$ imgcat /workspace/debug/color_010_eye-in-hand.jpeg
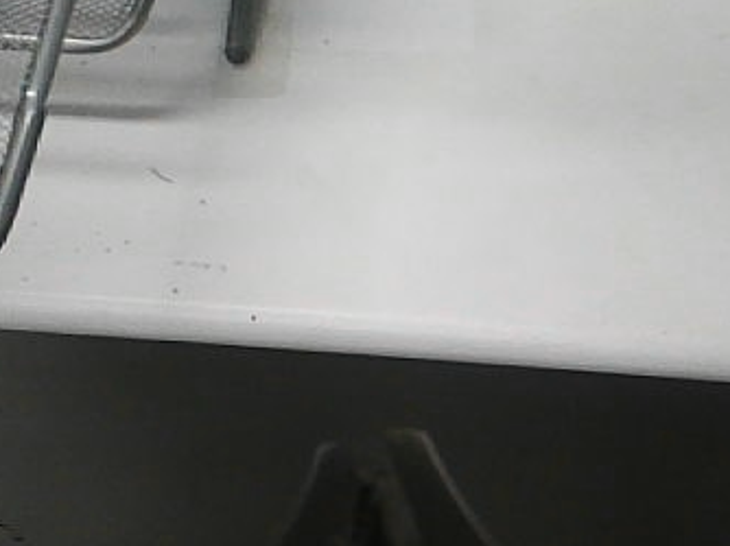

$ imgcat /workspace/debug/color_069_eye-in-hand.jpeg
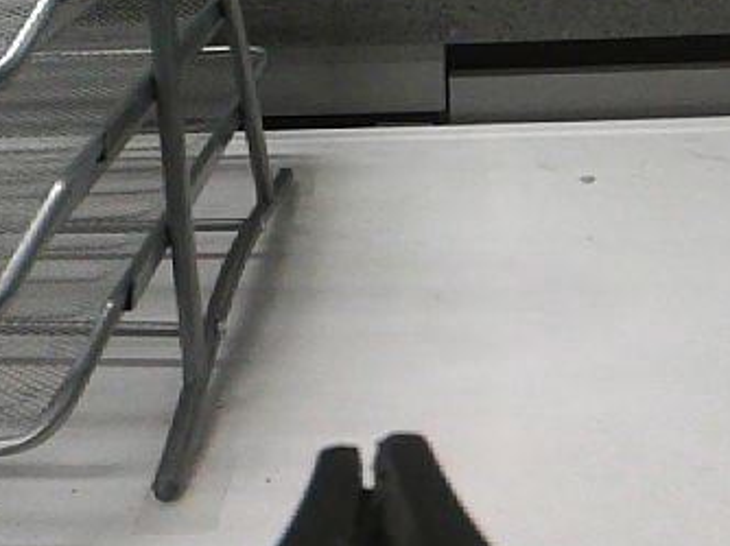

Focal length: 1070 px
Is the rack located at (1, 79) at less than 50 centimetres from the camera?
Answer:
yes
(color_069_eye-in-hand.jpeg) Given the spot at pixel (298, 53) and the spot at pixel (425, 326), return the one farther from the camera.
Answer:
spot at pixel (298, 53)
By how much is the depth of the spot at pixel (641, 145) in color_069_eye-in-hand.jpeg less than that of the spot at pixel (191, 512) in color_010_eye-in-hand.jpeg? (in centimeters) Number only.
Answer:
45.7
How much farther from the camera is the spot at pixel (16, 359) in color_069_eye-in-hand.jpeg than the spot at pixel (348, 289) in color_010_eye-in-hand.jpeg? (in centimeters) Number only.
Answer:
7.4
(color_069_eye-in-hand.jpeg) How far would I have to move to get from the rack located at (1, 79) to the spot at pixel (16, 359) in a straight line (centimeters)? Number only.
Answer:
18.7
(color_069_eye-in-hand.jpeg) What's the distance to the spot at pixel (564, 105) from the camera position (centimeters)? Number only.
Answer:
69.6
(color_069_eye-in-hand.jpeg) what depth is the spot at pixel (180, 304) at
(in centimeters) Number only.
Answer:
43.0
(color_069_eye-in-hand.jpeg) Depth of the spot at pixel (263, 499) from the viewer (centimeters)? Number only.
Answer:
39.9
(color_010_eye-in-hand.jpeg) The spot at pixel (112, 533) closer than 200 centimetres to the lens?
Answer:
yes
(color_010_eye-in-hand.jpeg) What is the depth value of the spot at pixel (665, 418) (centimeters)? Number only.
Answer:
108.9
